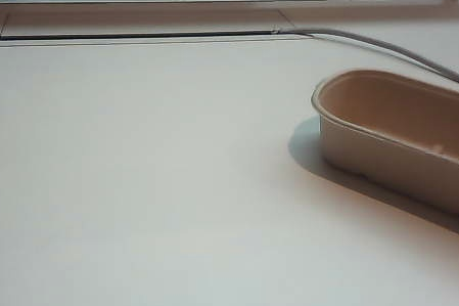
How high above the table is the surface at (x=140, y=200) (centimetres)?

0.0

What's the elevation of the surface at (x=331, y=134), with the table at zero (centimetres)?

3.2

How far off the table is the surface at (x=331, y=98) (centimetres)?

3.7

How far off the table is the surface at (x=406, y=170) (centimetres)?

2.7

